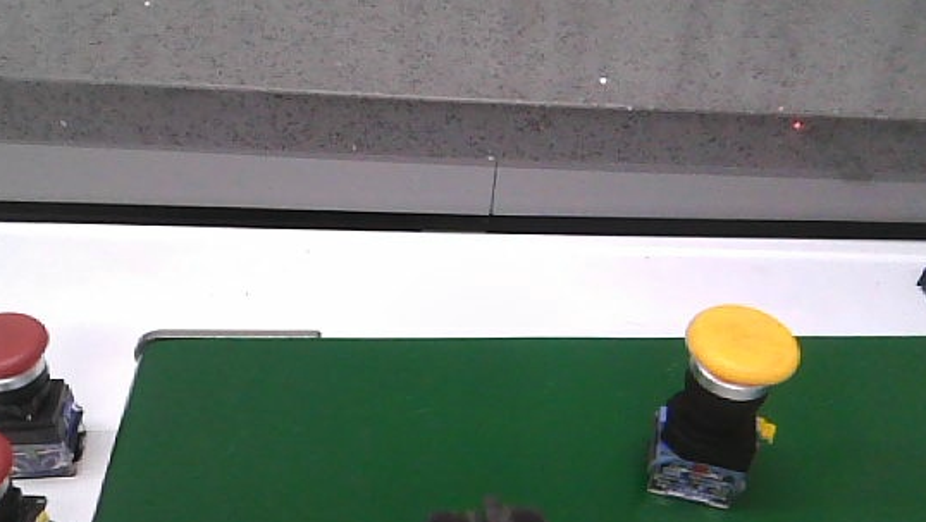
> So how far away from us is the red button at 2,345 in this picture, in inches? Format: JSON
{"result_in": 14.0}
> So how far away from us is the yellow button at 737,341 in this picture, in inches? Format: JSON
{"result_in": 11.4}
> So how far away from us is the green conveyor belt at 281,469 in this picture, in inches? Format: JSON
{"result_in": 12.9}
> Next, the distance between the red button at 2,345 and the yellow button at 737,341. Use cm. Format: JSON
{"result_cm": 29.4}
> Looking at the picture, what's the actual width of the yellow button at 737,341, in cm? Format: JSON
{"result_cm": 3.7}
